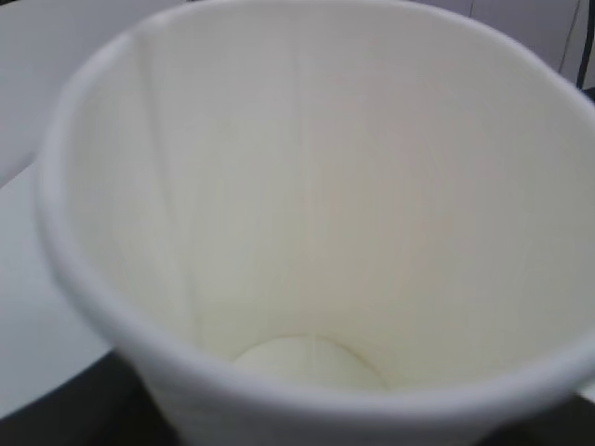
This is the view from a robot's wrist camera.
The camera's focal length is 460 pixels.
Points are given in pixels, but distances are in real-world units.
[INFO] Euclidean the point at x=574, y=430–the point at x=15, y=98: 65.8 centimetres.
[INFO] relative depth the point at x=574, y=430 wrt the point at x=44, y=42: -52.9 centimetres.
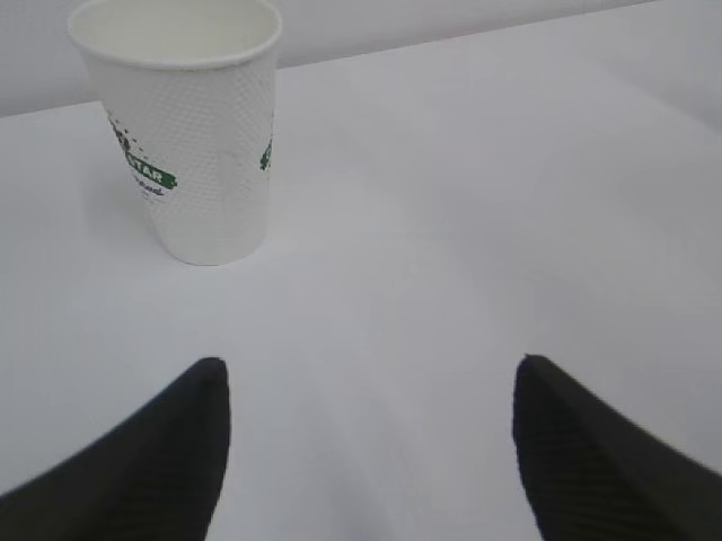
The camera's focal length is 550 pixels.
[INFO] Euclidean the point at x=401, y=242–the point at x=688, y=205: 18.7 centimetres.
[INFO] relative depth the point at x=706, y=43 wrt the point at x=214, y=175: 30.1 centimetres.
